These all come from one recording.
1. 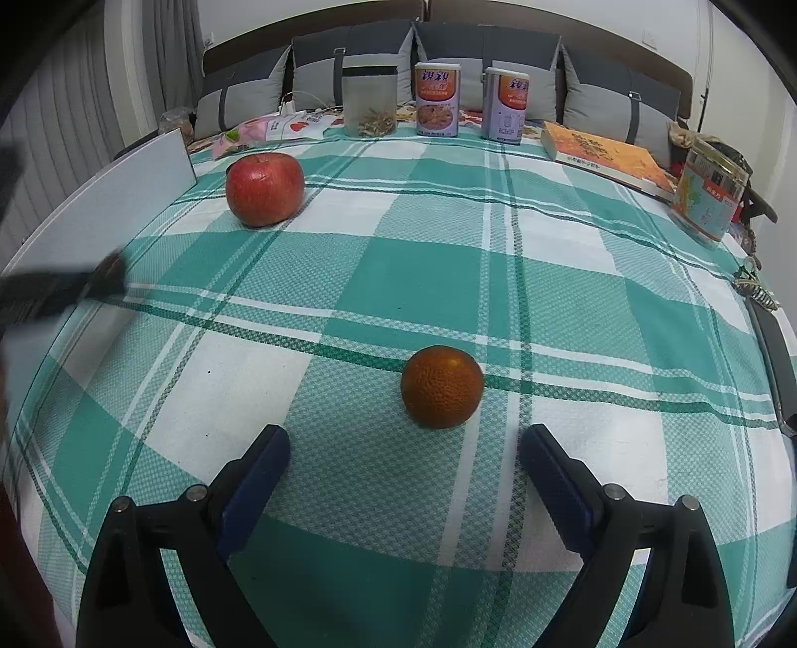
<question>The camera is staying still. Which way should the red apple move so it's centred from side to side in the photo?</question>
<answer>Right.</answer>
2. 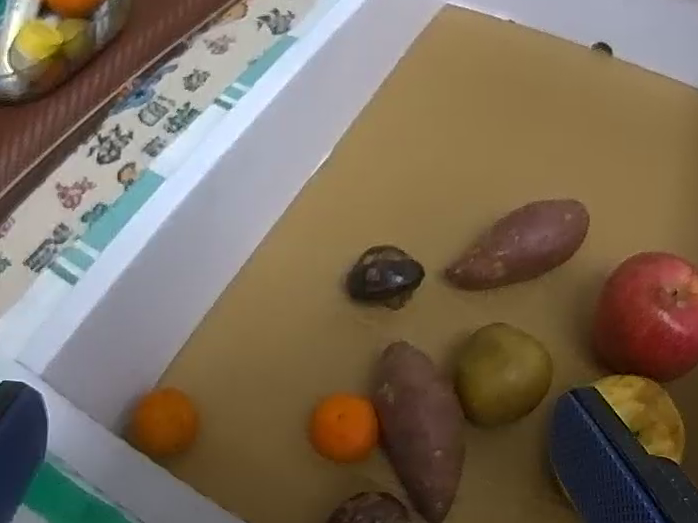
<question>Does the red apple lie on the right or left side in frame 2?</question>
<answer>Right.</answer>
